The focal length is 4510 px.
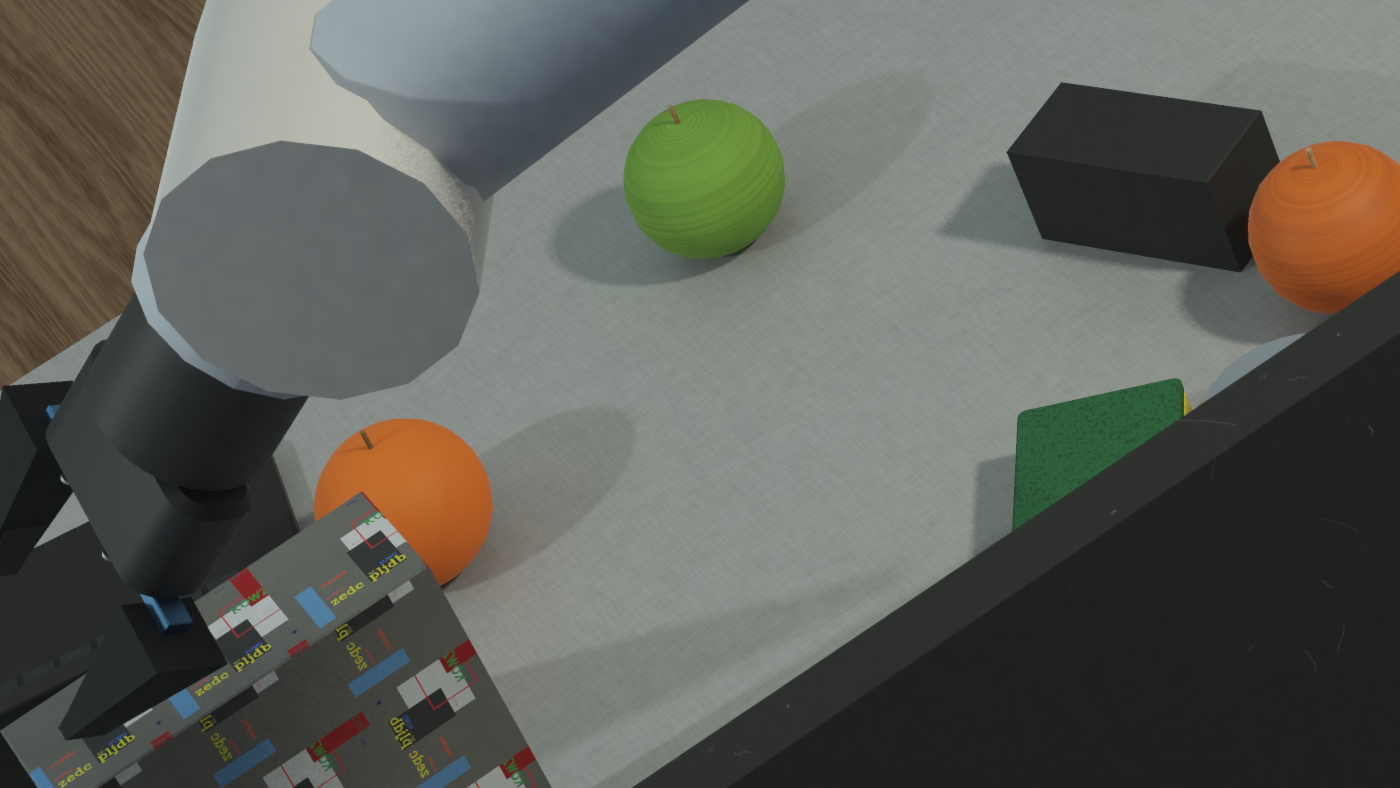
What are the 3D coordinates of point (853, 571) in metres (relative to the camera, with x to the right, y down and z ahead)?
(0.067, 0.077, 1.957)

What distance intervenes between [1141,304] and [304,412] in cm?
42.7

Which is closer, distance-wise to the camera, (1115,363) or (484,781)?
(484,781)

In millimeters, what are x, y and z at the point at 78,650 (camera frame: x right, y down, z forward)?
(-288, 119, 2091)

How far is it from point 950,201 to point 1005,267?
2.56 inches

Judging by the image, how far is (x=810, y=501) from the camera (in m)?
2.00

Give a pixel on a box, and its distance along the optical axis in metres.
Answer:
[1144,174], 1.999 metres

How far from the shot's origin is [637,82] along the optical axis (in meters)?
1.38

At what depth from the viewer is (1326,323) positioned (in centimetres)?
117.2

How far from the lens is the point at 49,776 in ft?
5.68

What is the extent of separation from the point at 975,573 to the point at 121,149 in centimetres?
254.7

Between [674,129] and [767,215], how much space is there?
6.0 centimetres

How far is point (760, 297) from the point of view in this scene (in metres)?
2.12

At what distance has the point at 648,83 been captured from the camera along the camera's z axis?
7.509 ft

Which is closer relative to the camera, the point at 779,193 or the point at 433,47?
the point at 433,47

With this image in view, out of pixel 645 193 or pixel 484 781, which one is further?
pixel 645 193

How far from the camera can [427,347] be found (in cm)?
141.3

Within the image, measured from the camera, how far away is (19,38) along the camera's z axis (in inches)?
150.20
